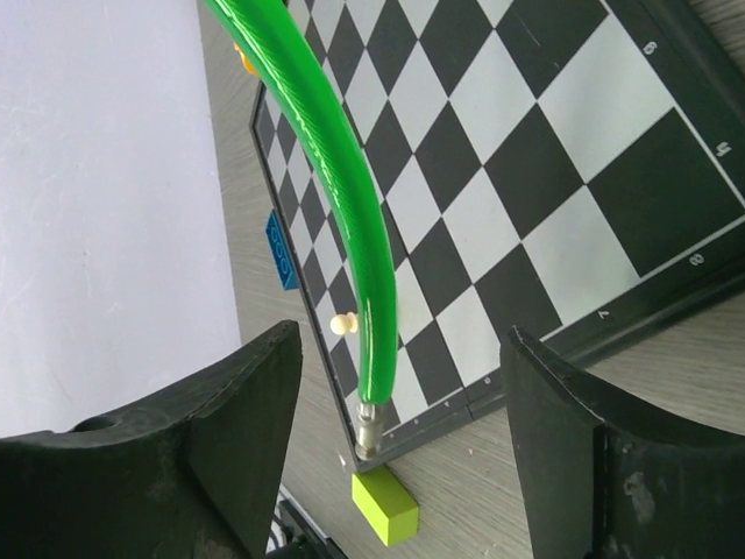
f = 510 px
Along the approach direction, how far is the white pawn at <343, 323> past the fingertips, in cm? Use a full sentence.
The approach depth from the fingertips to the white pawn at <343, 323> is about 7.0 cm.
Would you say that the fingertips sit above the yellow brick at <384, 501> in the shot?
Yes.
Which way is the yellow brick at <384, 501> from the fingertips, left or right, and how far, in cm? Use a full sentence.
The off-center distance of the yellow brick at <384, 501> from the gripper centerline is 1.4 cm left.
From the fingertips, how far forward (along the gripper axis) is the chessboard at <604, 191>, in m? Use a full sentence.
To be level with the chessboard at <604, 191>, the gripper must still advance 0.039 m.
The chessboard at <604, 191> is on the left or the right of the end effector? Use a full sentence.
To center on the chessboard at <604, 191>, the arm must translate right.
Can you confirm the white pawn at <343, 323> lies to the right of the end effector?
No
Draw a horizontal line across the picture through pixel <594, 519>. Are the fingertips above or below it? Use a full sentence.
The fingertips appear above pixel <594, 519> in the picture.
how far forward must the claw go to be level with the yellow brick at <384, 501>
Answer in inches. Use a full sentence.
Counting only the direction the gripper points, the yellow brick at <384, 501> is ahead of the jaw tips by 0.6 in.
